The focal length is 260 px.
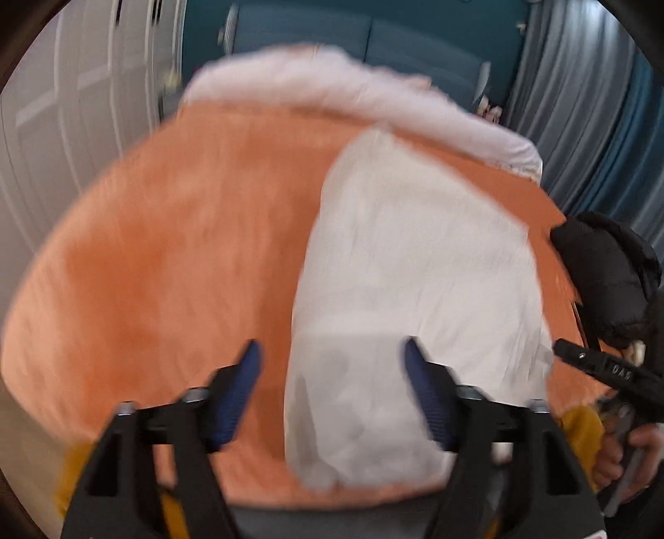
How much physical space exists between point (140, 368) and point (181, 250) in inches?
6.84

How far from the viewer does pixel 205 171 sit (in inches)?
17.43

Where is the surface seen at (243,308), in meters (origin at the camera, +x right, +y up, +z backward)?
(-0.104, -0.035, -0.277)

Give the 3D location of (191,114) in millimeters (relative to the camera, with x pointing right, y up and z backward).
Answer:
(-532, 608, -692)

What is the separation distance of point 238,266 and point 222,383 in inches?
10.06

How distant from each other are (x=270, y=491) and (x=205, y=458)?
0.181 m

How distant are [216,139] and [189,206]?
0.319 metres

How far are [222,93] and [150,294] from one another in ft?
2.923

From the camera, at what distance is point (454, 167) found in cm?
72.7

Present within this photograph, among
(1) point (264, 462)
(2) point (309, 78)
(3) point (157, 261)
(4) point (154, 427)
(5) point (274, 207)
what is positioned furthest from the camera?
(2) point (309, 78)

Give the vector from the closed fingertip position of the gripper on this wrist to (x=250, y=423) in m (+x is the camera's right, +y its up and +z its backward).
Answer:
(-0.076, -0.098, -0.067)

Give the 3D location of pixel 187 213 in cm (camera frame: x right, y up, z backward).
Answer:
(-23.8, 10.4, -35.6)

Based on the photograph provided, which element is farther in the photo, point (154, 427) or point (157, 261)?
point (157, 261)

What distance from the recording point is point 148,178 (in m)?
0.396

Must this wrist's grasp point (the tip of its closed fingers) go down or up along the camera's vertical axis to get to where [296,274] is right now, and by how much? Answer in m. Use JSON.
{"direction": "up", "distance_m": 0.040}

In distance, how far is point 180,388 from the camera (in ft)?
0.657

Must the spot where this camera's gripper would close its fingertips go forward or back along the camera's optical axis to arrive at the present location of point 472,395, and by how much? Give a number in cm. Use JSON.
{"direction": "back", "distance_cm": 6.2}

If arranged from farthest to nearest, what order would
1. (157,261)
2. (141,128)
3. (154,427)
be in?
1. (141,128)
2. (157,261)
3. (154,427)

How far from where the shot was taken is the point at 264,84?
0.719 meters

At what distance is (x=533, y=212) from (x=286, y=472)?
3.264 ft

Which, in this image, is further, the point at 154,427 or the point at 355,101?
the point at 355,101

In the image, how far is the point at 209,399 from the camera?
2.80 inches

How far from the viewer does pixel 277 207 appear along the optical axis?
40.7cm

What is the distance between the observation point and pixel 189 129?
59.0 centimetres

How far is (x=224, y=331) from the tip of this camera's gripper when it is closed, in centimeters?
17.2

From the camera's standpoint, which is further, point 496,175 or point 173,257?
point 496,175

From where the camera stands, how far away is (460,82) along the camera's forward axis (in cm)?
128.3
